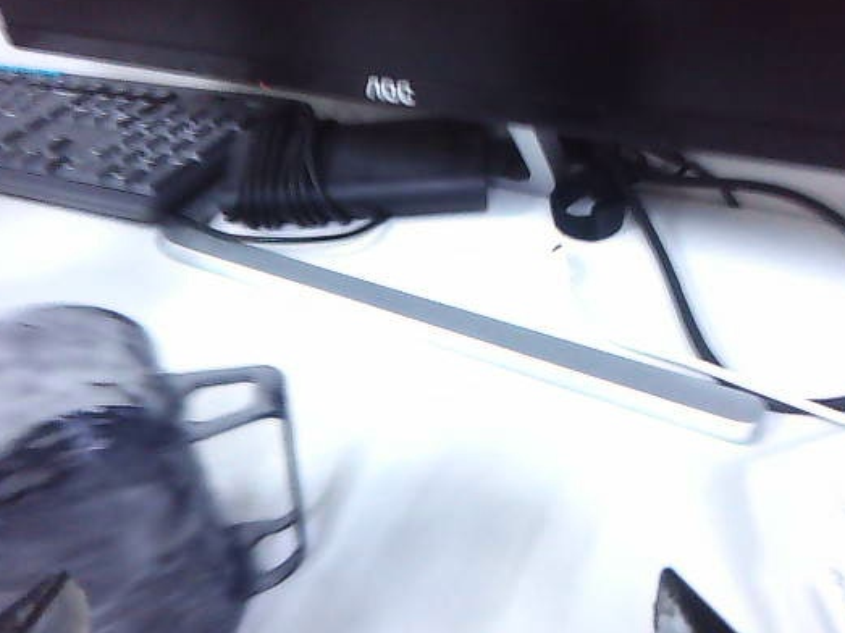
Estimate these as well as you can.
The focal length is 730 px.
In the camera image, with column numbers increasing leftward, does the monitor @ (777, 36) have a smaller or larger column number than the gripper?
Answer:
smaller
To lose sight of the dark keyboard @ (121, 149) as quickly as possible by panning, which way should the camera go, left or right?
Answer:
right
